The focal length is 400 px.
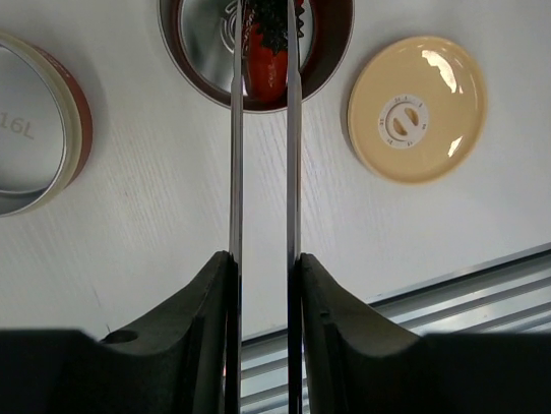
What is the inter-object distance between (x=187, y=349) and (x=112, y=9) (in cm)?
27.7

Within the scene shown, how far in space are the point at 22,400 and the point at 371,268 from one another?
13.62 inches

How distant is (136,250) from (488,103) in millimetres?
316

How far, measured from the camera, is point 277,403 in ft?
1.256

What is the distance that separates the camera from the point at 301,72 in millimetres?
291

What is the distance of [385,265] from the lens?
35.9 cm

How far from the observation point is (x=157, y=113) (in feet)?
0.958

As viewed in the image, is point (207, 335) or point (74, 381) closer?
point (74, 381)

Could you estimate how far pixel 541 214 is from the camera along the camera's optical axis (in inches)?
14.60

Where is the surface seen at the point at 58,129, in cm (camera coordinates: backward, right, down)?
(-28.3, -15.6, -5.6)

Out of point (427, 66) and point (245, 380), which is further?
point (245, 380)

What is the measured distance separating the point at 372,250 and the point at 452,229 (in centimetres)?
7.8

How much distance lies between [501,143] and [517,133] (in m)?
0.017

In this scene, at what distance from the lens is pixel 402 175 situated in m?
0.327

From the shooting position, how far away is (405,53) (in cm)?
29.9

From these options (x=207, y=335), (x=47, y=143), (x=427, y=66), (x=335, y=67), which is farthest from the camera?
(x=427, y=66)

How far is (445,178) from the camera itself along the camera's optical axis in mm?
345

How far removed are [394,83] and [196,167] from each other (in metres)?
0.166

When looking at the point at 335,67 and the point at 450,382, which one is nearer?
the point at 450,382

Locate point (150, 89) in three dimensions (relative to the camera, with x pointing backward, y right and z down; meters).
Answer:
(-0.287, -0.090, -0.086)

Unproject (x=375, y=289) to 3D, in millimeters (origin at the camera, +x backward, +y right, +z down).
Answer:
(-365, 92, 76)

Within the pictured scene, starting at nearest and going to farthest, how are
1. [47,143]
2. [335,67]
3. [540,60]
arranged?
[335,67], [47,143], [540,60]

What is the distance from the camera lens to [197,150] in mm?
305
